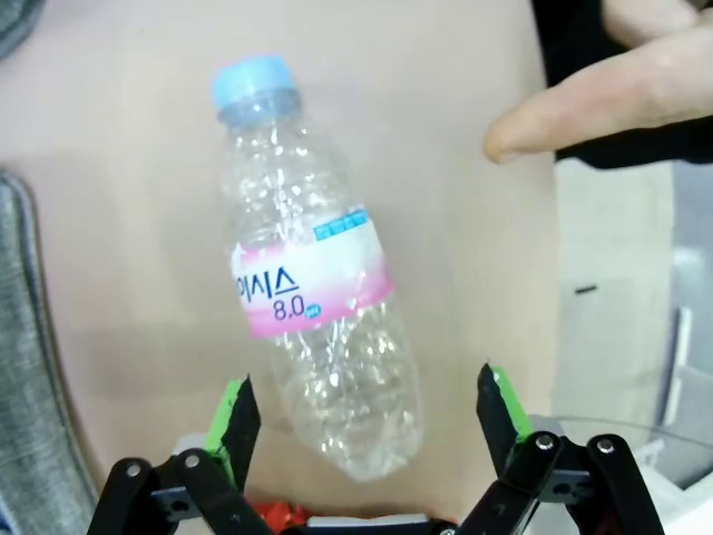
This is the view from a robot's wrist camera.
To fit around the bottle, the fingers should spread 5 cm.
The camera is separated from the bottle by 13 cm.
